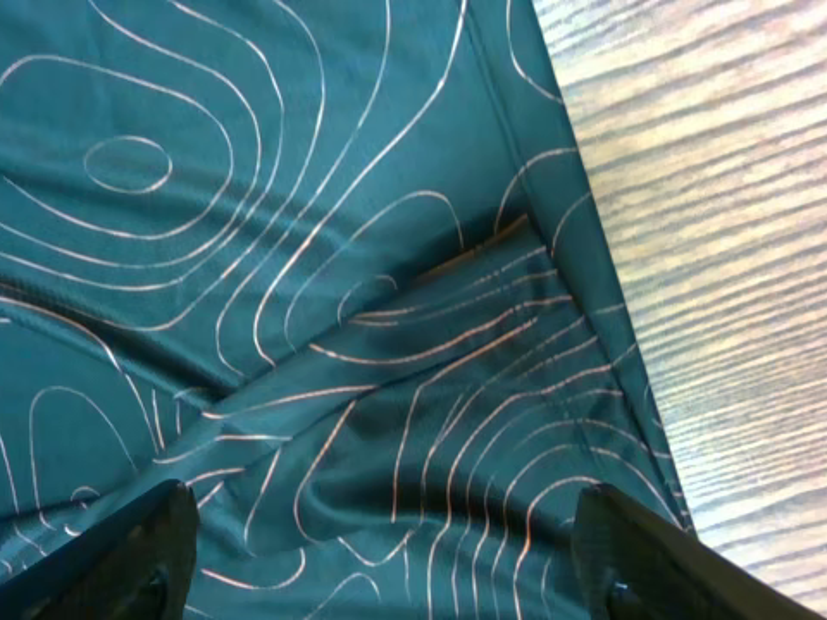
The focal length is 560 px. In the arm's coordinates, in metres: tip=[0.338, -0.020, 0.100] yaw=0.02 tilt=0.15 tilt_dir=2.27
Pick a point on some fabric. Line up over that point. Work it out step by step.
Fabric: at (226, 269)
Going straight down, the gripper lands at: (414, 313)
Gap right in the image ≈ -0.068 m
Gap up in the image ≈ 0.013 m
Image right, in the arm's axes = (cos(yaw), sin(yaw)) = (cos(0.02), sin(0.02)) = (1.000, 0.020)
Image up, in the arm's axes = (-sin(yaw), cos(yaw)) = (-0.020, 1.000)
Move = gap right × image right + gap up × image up = -0.068 × (1.000, 0.020) + 0.013 × (-0.020, 1.000) = (-0.068, 0.012) m
Target = tip + move = (0.338, -0.020) + (-0.068, 0.012) = (0.270, -0.008) m
Length of the move = √((-0.068)² + 0.012²) = 0.069 m
Lined up to begin with (within 0.02 m)? 0.069 ≥ 0.02, so no
